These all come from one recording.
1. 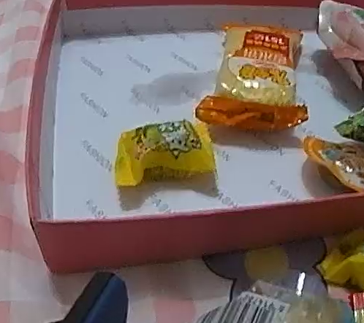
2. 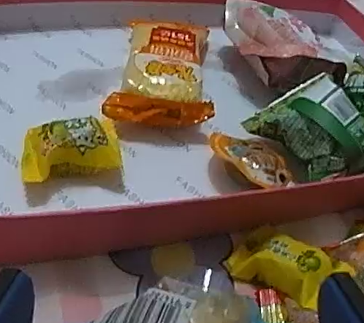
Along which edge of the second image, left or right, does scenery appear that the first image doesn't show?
right
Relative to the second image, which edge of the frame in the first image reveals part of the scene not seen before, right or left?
left
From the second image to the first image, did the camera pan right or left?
left
